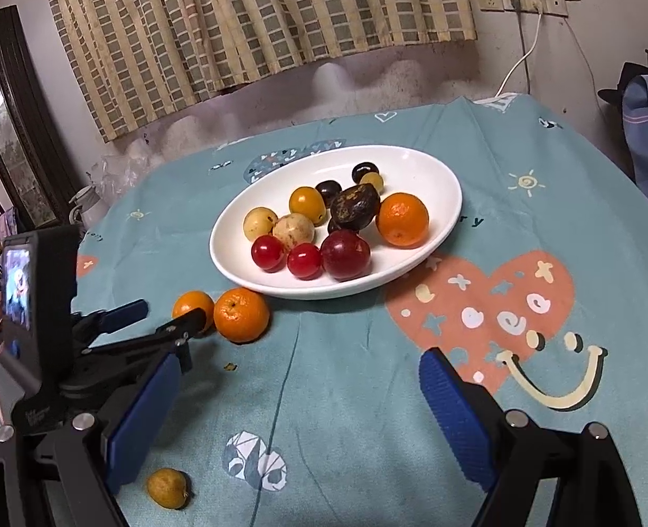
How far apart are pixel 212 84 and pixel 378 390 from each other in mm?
971

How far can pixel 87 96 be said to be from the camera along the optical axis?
955 mm

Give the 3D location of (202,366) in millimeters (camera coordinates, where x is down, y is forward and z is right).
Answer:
(84, 242, -98)

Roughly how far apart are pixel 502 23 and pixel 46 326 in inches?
48.11

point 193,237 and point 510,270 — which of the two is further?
point 193,237

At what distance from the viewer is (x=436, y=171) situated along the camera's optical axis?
324mm

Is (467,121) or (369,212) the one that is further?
(467,121)

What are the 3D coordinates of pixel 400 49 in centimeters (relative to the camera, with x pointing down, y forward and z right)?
(-67.7, 85.3, 25.5)

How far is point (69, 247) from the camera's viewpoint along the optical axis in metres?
0.13

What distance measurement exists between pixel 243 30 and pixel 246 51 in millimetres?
65

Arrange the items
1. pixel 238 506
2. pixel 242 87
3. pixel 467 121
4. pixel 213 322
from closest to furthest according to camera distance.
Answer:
pixel 238 506, pixel 213 322, pixel 467 121, pixel 242 87

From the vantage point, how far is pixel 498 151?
0.36 metres

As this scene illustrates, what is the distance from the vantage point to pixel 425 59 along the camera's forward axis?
85.8 centimetres

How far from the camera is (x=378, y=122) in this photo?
0.54 metres

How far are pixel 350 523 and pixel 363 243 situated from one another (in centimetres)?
19.7

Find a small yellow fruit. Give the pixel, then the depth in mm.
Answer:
[167, 488], 149 mm

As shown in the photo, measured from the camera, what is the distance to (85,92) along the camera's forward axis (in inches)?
37.09

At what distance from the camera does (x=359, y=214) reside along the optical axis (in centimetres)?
25.9
